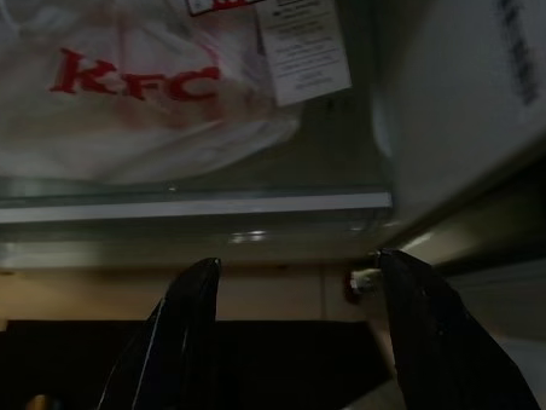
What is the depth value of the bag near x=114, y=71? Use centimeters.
27.5 cm
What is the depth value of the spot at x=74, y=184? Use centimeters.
36.4 cm
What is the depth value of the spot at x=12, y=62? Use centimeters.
27.2 cm
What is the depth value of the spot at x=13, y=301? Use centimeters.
62.4 cm
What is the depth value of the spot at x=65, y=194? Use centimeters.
36.7 cm
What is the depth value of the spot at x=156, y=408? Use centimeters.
6.9 cm
